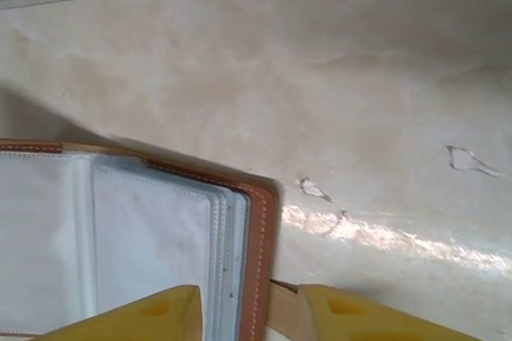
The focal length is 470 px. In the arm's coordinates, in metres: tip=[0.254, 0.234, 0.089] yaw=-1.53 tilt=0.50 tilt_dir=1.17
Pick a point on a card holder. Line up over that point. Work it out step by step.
Card holder: at (226, 208)
Going straight down, the gripper lands at: (349, 182)
Offset right in the picture ≈ -0.044 m
Offset up in the picture ≈ -0.014 m
Picture right, in the arm's axes = (cos(yaw), sin(yaw)) = (cos(-1.53), sin(-1.53)) = (0.041, -0.999)
Picture up, in the arm's axes = (-sin(yaw), cos(yaw)) = (0.999, 0.041)
Move = offset right * picture right + offset up * picture up = -0.044 * (0.041, -0.999) + (-0.014) * (0.999, 0.041) = (-0.016, 0.043) m
Target = tip + move = (0.254, 0.234) + (-0.016, 0.043) = (0.238, 0.277) m
Length of the move = sqrt((-0.016)^2 + 0.043^2) = 0.046 m
Already lined up (within 0.02 m)? 0.046 >= 0.02, so no
